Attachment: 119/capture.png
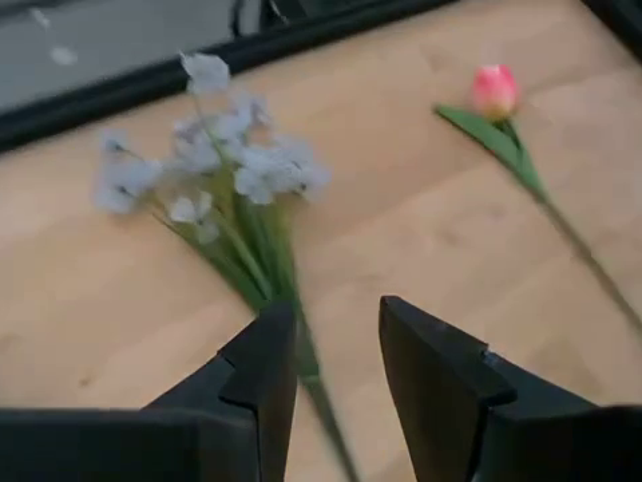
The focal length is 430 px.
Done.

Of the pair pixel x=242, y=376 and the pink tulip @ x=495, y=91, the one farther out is the pink tulip @ x=495, y=91.
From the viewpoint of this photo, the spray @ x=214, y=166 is 28.0 centimetres away.
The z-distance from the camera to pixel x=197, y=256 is 28.7 centimetres.
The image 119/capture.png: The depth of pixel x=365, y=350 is 29.0 centimetres.
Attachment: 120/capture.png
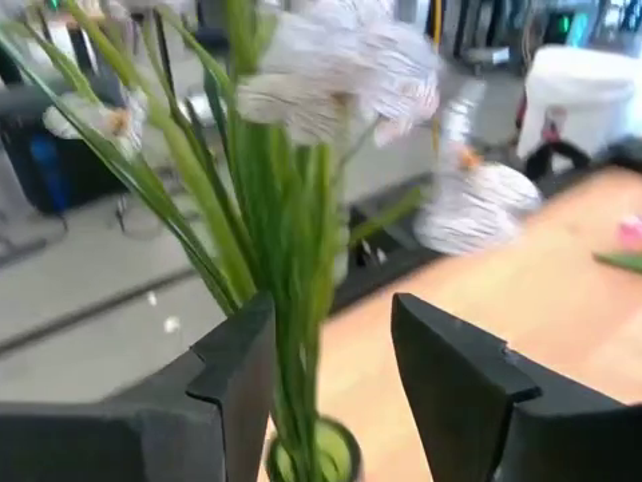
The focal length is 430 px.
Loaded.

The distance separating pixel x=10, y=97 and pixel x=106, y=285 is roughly 100.3 centimetres.
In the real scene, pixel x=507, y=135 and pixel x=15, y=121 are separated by 290.7 centimetres, point to point.
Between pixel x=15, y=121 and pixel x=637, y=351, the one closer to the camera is pixel x=637, y=351.
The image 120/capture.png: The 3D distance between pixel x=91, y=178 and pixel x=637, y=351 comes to 232.8 centimetres.
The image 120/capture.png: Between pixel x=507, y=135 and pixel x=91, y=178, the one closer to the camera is pixel x=91, y=178.
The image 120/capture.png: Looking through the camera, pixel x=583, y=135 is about 230.2 centimetres away.
